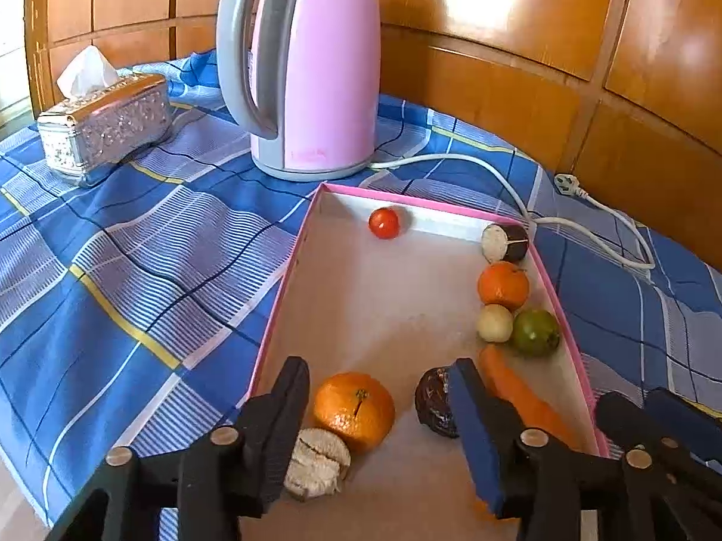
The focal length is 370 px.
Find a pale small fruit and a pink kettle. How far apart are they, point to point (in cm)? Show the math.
Pale small fruit: pixel (495, 323), depth ≈ 22.8 cm
Pink kettle: pixel (309, 63), depth ≈ 28.6 cm
Gap across the image ≈ 25.8 cm
Depth gap = 28.6 − 22.8 = 5.8 cm
Total distance = √(gap across the image² + depth gap²) = √(25.8² + 5.8²) = 26.4 cm
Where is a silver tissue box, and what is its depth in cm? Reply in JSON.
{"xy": [104, 128], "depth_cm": 31.6}
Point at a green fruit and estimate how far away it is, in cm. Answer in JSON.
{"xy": [536, 332], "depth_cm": 21.9}
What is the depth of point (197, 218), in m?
0.29
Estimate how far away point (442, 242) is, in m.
0.31
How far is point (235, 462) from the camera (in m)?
0.07
